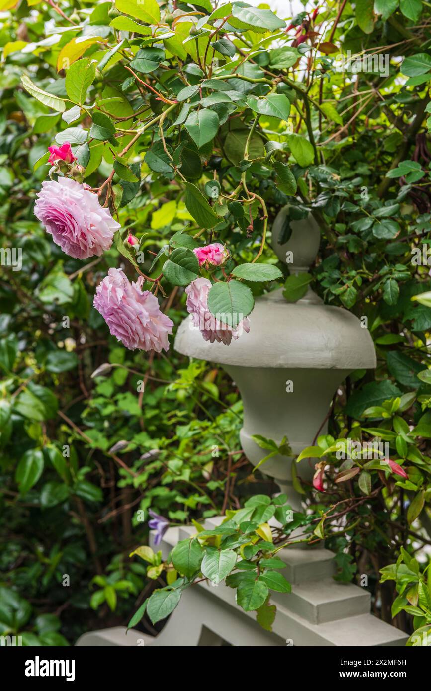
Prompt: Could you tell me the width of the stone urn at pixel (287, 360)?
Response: ~27.1 cm

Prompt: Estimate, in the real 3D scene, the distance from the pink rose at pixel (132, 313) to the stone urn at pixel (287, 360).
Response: ~26.0 cm

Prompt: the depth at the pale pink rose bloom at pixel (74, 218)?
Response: ~98.0 cm

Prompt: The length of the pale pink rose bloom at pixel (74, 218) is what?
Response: ~9.8 cm

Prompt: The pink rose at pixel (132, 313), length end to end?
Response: ~10.3 cm

